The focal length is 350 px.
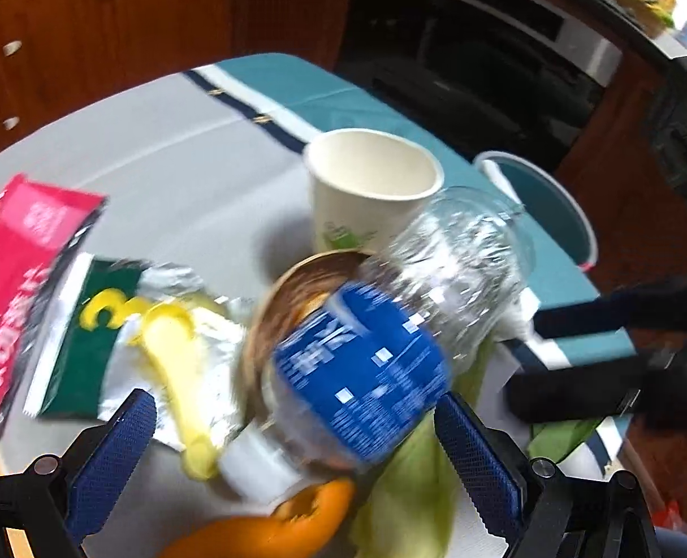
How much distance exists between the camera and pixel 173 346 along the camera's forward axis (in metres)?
0.165

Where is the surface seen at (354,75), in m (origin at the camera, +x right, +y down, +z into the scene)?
(0.047, -0.534, 0.806)

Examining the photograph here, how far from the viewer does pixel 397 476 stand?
5.78 inches

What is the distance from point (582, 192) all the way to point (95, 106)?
812mm

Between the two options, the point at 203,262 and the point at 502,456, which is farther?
the point at 203,262

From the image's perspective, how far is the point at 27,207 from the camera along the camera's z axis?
18.9cm

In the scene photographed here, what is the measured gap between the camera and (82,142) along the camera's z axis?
259mm

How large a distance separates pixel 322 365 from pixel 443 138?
769 mm

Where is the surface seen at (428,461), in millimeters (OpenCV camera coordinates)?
(47, 92, 157)

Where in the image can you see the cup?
(374,186)

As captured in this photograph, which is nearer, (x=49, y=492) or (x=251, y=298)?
(x=49, y=492)

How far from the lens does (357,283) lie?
132 mm

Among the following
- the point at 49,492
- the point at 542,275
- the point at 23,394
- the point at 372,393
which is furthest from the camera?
the point at 542,275

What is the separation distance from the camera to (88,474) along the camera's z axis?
5.2 centimetres

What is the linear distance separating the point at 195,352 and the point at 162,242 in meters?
0.091

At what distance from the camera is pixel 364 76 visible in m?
0.788

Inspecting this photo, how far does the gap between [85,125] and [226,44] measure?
1.026 m

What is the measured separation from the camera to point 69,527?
39mm
